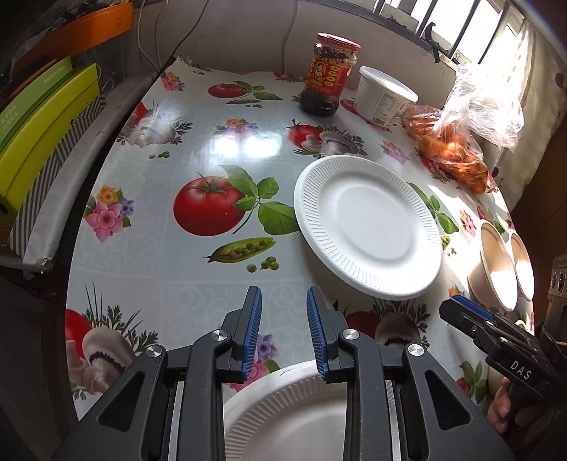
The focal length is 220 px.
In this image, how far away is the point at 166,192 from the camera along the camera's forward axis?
0.19 m

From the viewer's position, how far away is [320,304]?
0.331 ft

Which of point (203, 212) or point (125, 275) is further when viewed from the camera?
point (203, 212)

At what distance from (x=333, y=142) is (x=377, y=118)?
0.14 meters

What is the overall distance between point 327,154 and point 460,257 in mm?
233

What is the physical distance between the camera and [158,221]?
172 mm

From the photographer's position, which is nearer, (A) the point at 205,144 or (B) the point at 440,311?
(B) the point at 440,311

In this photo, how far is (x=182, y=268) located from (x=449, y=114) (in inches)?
18.29

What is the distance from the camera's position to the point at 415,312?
17.6cm

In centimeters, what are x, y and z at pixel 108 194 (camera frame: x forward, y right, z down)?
(15.9, -16.9, -4.3)

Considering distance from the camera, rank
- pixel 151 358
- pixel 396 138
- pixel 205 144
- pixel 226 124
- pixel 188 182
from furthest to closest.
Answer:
1. pixel 396 138
2. pixel 226 124
3. pixel 205 144
4. pixel 188 182
5. pixel 151 358

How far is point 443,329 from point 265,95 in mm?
422

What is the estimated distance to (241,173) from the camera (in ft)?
0.70

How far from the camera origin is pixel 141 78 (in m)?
0.32

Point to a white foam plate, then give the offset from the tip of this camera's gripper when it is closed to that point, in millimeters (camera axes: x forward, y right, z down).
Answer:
[369,227], offset (80, 90, -46)

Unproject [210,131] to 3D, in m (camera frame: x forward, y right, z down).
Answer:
(0.240, -0.090, -0.134)

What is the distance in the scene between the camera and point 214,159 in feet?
0.71

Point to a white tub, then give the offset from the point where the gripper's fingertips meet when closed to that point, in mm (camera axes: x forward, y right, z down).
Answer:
(385,96), offset (145, 172, -271)

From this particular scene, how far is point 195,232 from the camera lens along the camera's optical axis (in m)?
0.17

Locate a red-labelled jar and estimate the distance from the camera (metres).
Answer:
[328, 75], 0.238 metres
